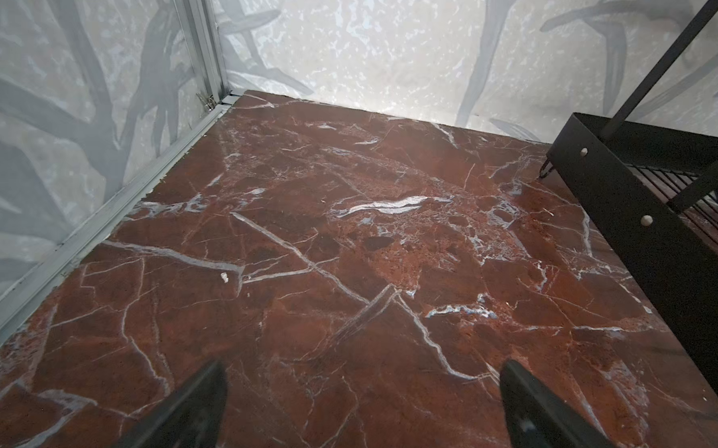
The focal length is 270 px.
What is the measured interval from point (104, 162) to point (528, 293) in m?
0.424

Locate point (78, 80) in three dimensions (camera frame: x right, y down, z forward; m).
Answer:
(-0.255, -0.122, 0.252)

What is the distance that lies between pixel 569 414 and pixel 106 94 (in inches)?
16.13

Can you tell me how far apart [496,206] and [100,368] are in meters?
0.334

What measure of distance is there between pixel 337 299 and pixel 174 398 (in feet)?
0.414

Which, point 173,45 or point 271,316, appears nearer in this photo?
point 271,316

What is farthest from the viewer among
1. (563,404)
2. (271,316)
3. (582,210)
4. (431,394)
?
(582,210)

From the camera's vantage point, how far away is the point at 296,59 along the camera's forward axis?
0.400 meters

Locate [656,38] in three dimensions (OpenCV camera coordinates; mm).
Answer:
(387, -226, 338)

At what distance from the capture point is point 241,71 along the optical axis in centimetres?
41.9

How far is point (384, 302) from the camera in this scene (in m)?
0.198

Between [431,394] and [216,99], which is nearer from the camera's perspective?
[431,394]

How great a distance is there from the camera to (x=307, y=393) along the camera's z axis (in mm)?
156

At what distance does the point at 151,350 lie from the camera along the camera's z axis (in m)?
0.162

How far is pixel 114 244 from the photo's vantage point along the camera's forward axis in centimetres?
20.6

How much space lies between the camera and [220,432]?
0.460ft

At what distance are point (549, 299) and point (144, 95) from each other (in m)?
0.464

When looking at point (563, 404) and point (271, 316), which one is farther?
point (271, 316)

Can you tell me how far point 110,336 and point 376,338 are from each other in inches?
6.33

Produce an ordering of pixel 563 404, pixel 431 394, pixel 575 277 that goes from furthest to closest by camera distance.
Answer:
1. pixel 575 277
2. pixel 431 394
3. pixel 563 404

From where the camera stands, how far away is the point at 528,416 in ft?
0.257

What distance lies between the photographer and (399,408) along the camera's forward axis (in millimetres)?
155

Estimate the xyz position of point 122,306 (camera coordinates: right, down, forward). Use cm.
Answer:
(-15.1, 5.0, 17.7)
